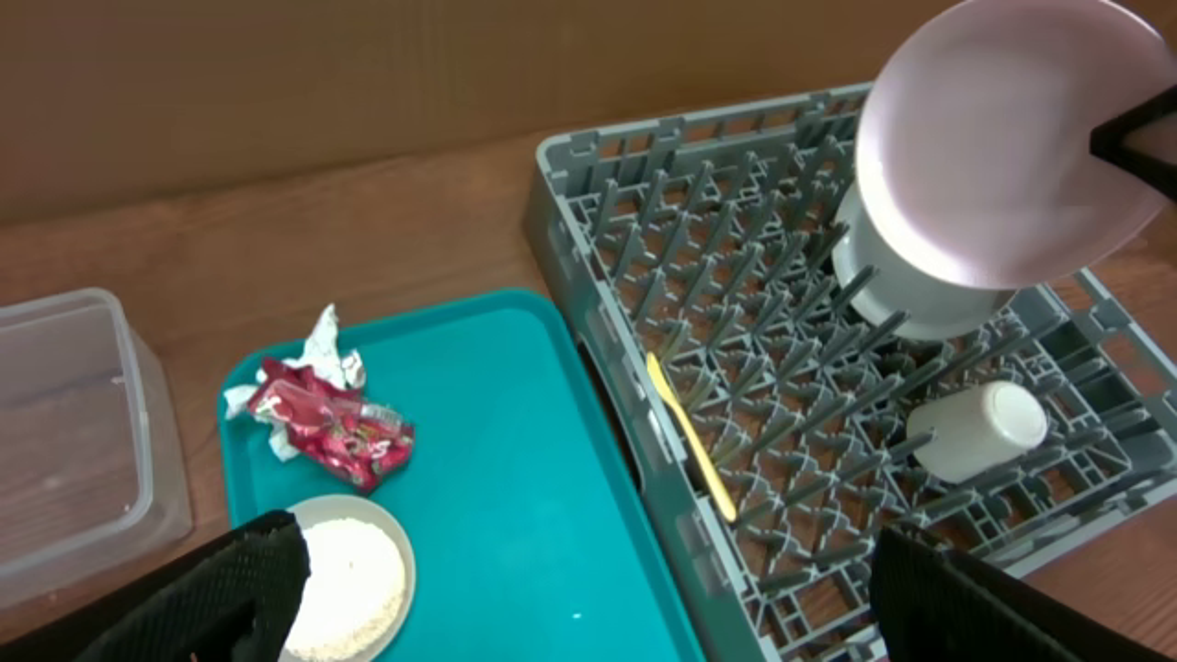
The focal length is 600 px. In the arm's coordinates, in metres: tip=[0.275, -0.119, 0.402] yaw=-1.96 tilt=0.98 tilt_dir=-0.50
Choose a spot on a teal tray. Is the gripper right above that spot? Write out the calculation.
Teal tray: pixel (545, 585)
Going straight down, the gripper lands at: (495, 643)
Offset right in the image ≈ 0.036 m
Offset up in the image ≈ 0.041 m
Image right, in the arm's axes = (cos(yaw), sin(yaw)) = (cos(-1.96), sin(-1.96)) = (-0.379, -0.925)
Image up, in the arm's axes = (-sin(yaw), cos(yaw)) = (0.925, -0.379)
Move = offset right × image right + offset up × image up = 0.036 × (-0.379, -0.925) + 0.041 × (0.925, -0.379) = (0.024, -0.049) m
Goal = tip + move = (0.275, -0.119) + (0.024, -0.049) = (0.299, -0.168) m
Distance to move = √(0.024² + (-0.049)²) = 0.055 m
Lined up (within 0.02 m)? 0.055 ≥ 0.02, so no
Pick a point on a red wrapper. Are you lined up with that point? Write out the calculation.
Red wrapper: pixel (350, 433)
Going straight down, the gripper lands at: (495, 643)
Offset right in the image ≈ -0.123 m
Offset up in the image ≈ 0.139 m
Image right, in the arm's axes = (cos(yaw), sin(yaw)) = (cos(-1.96), sin(-1.96)) = (-0.379, -0.925)
Image up, in the arm's axes = (-sin(yaw), cos(yaw)) = (0.925, -0.379)
Move = offset right × image right + offset up × image up = -0.123 × (-0.379, -0.925) + 0.139 × (0.925, -0.379) = (0.175, 0.061) m
Goal = tip + move = (0.275, -0.119) + (0.175, 0.061) = (0.450, -0.058) m
Distance to move = √(0.175² + 0.061²) = 0.185 m
Lined up (within 0.02 m)? 0.185 ≥ 0.02, so no
